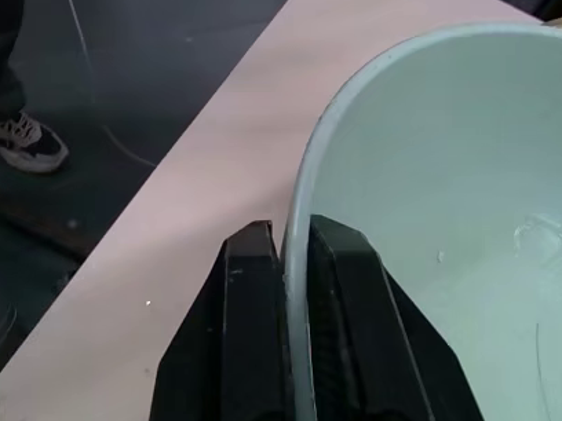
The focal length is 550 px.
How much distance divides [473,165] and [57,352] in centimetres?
17.2

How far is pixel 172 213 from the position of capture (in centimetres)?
27.0

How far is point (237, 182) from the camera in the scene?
295 mm

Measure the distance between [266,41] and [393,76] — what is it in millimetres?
284

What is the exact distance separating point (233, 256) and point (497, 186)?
0.308 feet

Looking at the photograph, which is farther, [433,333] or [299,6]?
[299,6]

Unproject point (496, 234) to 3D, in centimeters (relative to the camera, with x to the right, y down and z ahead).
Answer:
(5.7, 0.6, 14.6)

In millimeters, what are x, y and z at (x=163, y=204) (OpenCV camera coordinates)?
(-59, -3, 272)

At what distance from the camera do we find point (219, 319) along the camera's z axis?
0.228 feet

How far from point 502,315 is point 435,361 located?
0.275 ft

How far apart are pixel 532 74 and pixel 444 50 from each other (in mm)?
31

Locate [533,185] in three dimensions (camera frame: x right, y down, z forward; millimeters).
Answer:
(68, -7, 147)

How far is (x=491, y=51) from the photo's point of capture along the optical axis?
0.122 m

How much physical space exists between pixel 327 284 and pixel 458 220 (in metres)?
0.079

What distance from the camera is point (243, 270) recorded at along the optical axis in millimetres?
74

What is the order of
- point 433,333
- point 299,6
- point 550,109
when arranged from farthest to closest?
1. point 299,6
2. point 550,109
3. point 433,333

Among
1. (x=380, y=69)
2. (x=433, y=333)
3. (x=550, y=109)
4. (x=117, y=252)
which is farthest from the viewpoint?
(x=117, y=252)

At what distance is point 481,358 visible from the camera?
13.5 cm

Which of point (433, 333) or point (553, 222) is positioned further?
point (553, 222)

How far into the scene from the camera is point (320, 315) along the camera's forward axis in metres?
0.075

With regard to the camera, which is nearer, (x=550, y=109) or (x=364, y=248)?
(x=364, y=248)

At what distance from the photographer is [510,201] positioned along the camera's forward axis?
0.481ft

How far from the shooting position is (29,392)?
0.205m
